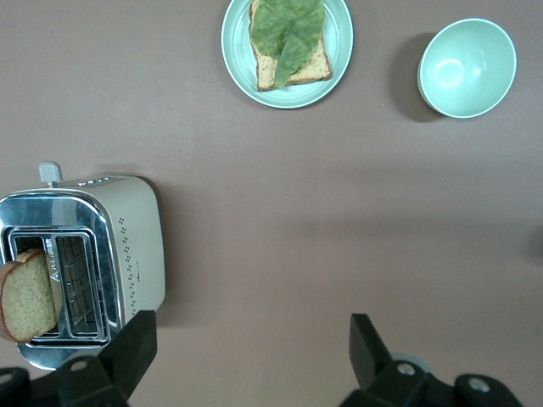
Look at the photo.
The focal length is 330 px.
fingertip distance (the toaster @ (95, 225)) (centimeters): 32
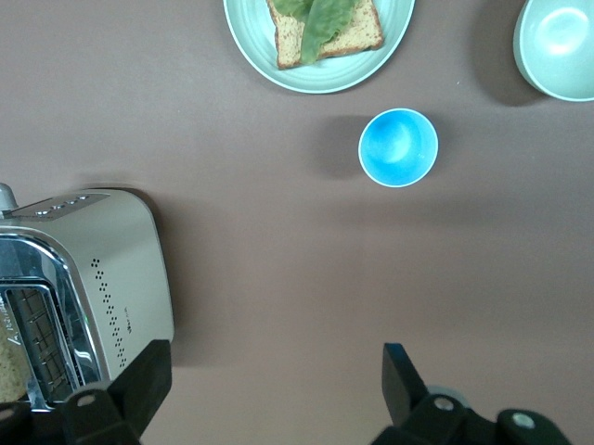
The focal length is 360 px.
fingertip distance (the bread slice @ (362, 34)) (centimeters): 35
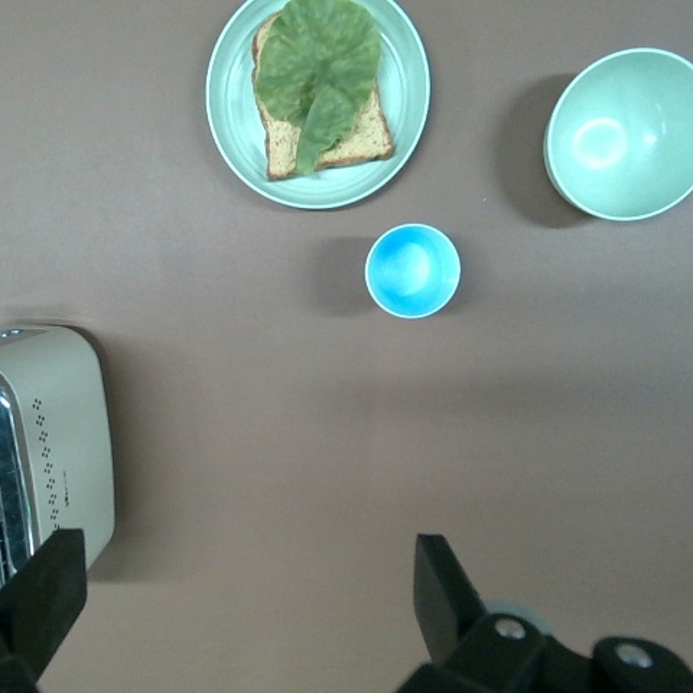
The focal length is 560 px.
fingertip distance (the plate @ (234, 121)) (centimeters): 45
